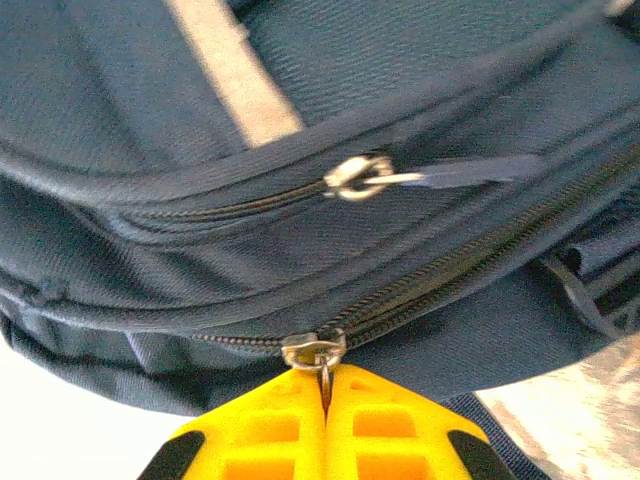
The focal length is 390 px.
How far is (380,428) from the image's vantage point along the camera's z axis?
7.2cm

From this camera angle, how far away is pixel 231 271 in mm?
98

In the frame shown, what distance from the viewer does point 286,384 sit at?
0.268 ft

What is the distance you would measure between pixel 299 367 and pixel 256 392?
0.012 metres

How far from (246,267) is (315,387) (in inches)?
1.36

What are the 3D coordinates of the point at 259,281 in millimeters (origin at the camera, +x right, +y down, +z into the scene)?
(-16, 10, 98)

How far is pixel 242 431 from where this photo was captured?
0.220 feet

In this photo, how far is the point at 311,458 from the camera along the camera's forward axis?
0.186 ft

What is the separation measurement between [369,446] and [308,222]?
5.5cm

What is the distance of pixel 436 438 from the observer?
61 mm

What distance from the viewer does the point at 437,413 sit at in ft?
0.224

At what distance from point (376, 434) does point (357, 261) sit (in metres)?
0.040

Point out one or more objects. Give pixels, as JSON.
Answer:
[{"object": "backpack", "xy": [420, 61]}]

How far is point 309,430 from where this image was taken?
0.210ft

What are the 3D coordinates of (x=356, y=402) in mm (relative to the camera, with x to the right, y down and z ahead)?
(6, 31, 73)
